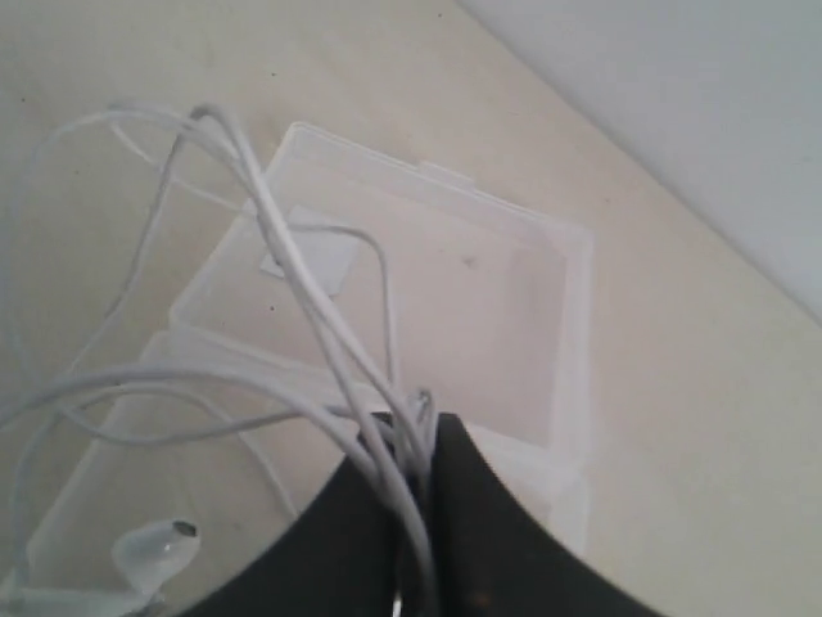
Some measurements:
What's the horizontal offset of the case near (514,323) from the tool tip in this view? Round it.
right by 3cm
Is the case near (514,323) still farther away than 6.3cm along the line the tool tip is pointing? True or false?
true
